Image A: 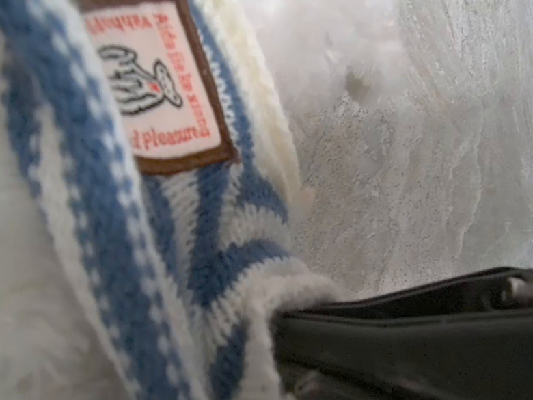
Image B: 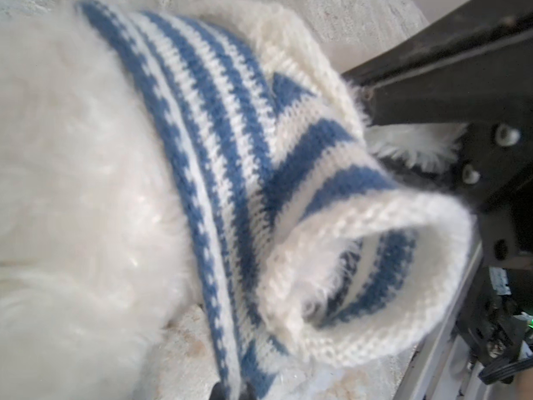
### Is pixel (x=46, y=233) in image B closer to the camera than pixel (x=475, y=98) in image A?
Yep

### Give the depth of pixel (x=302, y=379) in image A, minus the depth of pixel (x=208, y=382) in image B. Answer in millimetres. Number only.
-75

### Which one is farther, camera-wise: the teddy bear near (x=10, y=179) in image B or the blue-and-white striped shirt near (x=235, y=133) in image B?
blue-and-white striped shirt

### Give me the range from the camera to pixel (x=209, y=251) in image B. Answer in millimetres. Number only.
65

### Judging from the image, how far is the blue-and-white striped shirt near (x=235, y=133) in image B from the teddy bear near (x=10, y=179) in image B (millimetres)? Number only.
47

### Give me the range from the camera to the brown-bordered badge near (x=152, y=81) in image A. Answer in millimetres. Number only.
89

